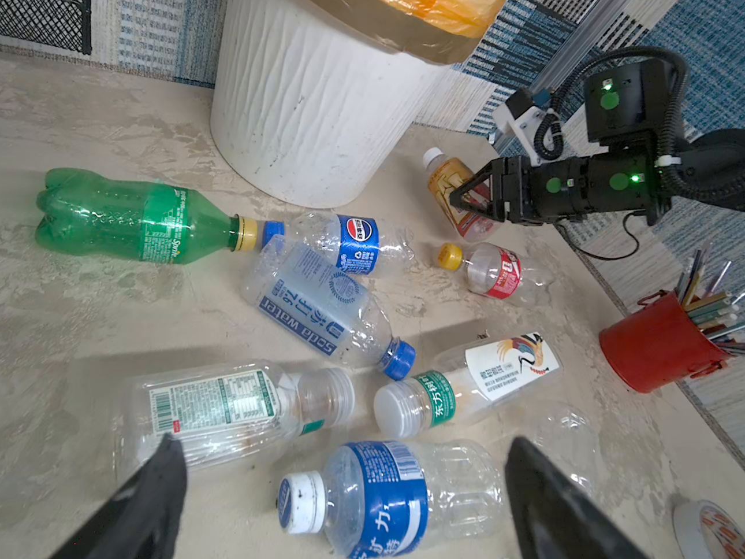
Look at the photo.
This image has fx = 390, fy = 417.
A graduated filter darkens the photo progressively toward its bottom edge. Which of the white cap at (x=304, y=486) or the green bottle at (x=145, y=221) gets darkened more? the white cap
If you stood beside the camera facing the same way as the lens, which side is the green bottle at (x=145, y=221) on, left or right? left
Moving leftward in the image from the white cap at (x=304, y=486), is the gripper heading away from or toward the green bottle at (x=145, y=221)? toward
